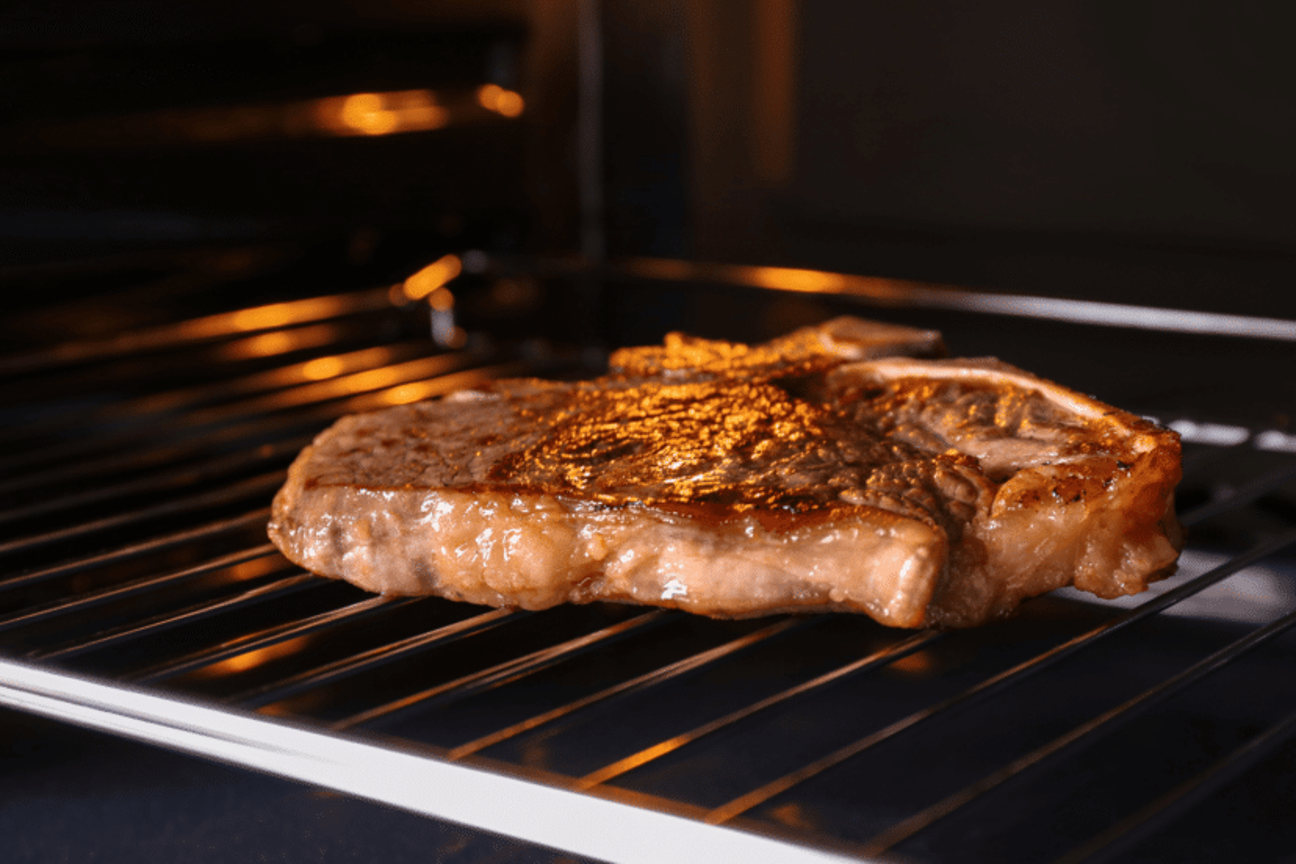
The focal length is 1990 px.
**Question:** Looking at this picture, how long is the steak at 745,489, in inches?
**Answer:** 8.3 in

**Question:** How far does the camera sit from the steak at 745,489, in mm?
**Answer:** 457 mm

